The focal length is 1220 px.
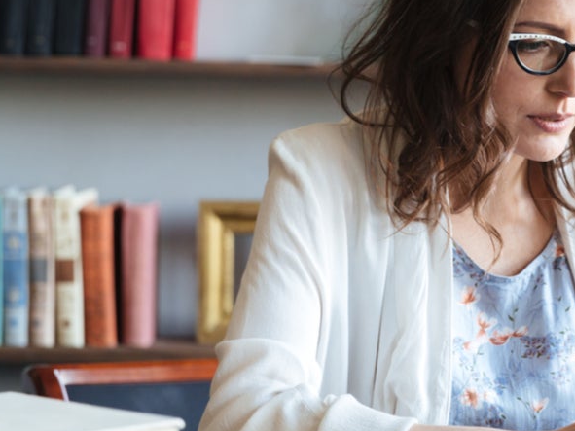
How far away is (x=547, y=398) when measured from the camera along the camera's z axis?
4.99 feet

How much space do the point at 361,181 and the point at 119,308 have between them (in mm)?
1258

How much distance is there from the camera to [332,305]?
4.92ft

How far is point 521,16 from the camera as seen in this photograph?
1.44 metres

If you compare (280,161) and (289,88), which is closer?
(280,161)

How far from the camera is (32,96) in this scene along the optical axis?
284cm

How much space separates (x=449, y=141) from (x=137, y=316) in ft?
4.20

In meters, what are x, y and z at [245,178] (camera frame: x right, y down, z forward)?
(-0.10, -0.09, 2.87)

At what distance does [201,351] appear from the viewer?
8.77ft

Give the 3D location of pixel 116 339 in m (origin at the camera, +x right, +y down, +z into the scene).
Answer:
(-0.37, 0.27, 2.68)

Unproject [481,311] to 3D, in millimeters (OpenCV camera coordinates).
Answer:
(249, 124, 1562)

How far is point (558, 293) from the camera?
159 cm

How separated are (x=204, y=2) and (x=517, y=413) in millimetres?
1575

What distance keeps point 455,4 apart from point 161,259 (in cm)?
150

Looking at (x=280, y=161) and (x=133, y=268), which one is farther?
(x=133, y=268)

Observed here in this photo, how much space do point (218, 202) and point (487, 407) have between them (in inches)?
49.6

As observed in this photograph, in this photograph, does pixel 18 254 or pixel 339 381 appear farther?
pixel 18 254

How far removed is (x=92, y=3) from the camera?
2607mm

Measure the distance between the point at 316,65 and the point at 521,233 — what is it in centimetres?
112

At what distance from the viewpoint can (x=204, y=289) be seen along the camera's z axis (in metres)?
2.67

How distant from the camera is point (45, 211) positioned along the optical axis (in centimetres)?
260
